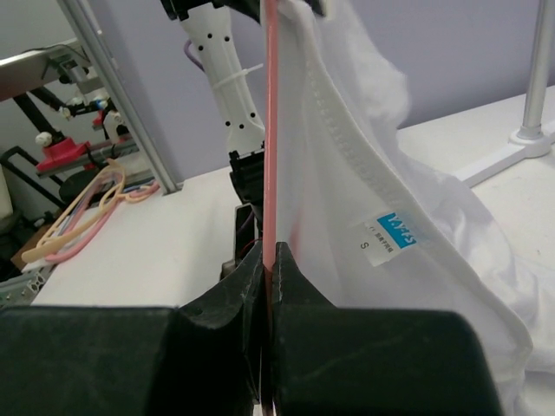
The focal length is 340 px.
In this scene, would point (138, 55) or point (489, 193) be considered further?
point (138, 55)

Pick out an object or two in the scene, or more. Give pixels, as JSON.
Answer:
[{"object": "t-shirt", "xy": [373, 165]}, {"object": "hanger", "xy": [270, 130]}]

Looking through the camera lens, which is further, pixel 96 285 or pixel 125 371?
pixel 96 285

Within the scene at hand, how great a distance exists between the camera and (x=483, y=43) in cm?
69.7

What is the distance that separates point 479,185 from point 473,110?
11.57 inches

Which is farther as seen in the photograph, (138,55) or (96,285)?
(138,55)

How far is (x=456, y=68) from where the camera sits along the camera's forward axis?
72.1 cm

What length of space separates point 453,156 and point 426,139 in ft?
0.300

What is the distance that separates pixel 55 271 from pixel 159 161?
304mm

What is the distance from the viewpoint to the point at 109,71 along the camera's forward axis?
670 millimetres

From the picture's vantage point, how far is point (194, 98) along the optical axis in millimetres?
730

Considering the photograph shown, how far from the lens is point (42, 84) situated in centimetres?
85.6

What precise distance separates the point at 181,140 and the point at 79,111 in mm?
655

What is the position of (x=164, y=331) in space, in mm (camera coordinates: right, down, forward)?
(-12, 12, 32)

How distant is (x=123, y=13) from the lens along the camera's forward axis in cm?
63.9

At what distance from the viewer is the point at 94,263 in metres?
0.637

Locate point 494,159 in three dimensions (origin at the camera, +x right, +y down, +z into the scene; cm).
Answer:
(32.9, -7.2, 52.9)

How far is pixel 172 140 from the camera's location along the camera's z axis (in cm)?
77.9
